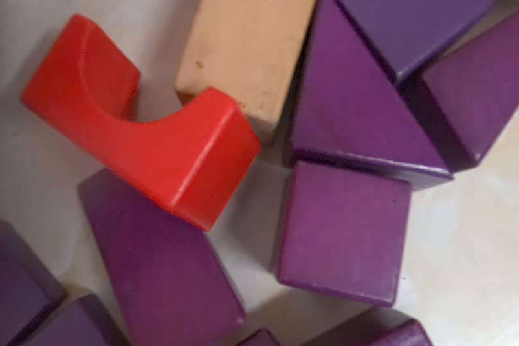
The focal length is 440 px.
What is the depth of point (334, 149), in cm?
10.8
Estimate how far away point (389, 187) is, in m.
0.107
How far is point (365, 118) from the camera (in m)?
0.108
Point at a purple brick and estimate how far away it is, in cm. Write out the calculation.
Pixel: (343, 232)
Opposite edges: (279, 220), (404, 245)
Span in the image = √((404 − 279)² + (245 − 220)²) = 127 px
True span ≈ 3.0 cm
Depth = focal length × true span / span in the image = 440 × 3.0 / 127 = 10.4 cm
